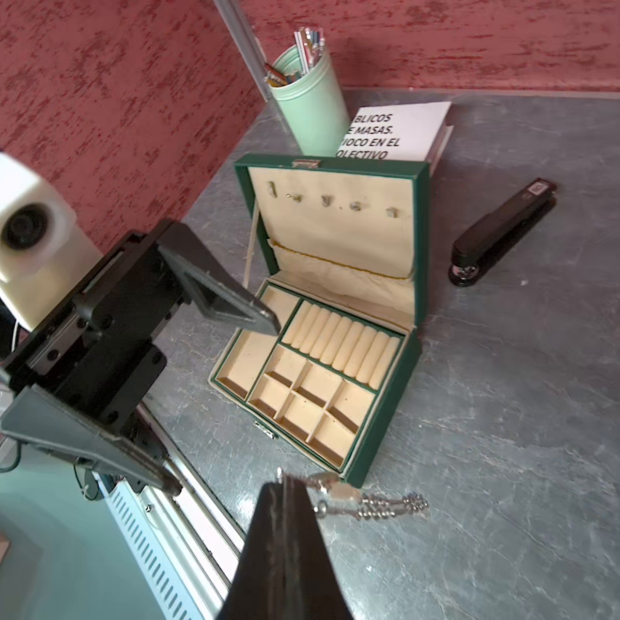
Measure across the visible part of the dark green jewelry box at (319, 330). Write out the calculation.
Real span ≈ 29.6 cm
Opposite edges: (305, 453), (340, 158)
Apparent span = √((340 - 305)² + (453 - 158)²) = 297 px
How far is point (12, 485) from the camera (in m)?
0.67
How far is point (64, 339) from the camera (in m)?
0.18
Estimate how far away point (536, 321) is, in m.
0.39
